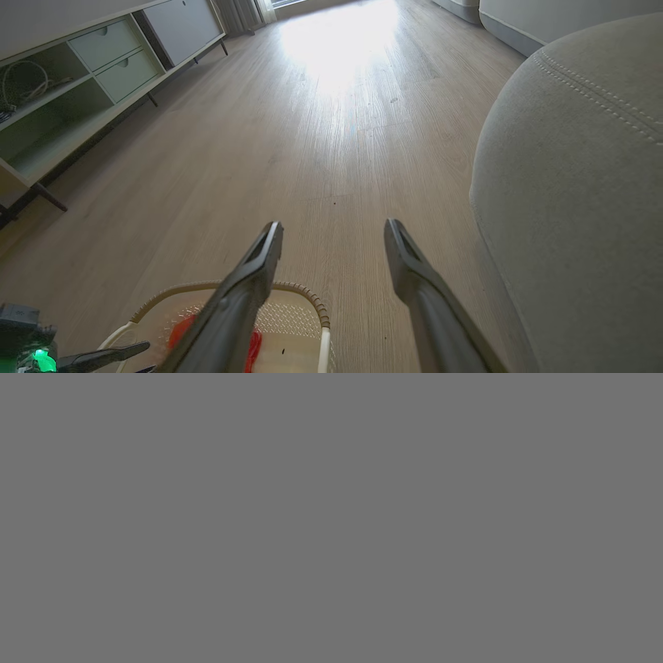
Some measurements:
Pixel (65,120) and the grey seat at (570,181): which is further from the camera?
pixel (65,120)

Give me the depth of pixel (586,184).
18.4cm

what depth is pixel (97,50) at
111.7cm

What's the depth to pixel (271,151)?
90.6cm

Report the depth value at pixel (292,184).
74.4cm

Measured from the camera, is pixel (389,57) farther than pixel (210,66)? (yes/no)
no

